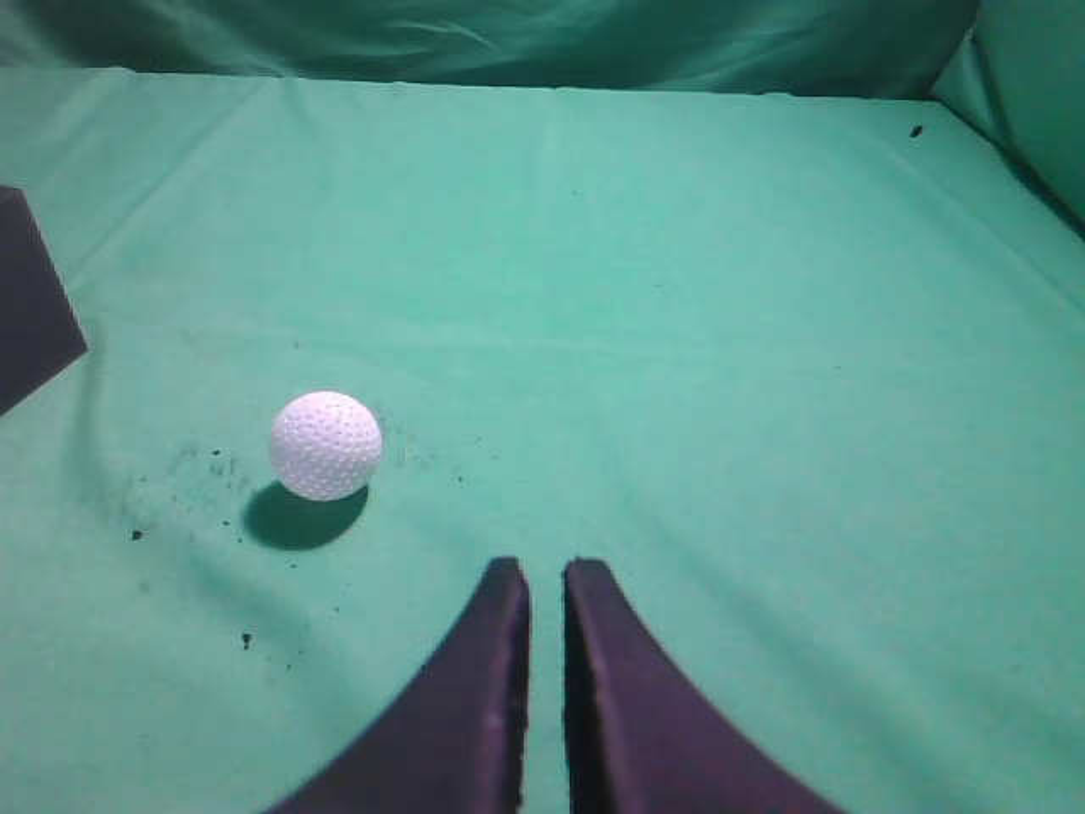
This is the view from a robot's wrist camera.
Width-wise, the ball comes in at 38 millimeters.
In the real scene, the ball located at x=326, y=446 and the cube located at x=24, y=299 are separated by 159 millimeters, point to point.
Of the ball and the cube, the more distant from the viewpoint is the cube.
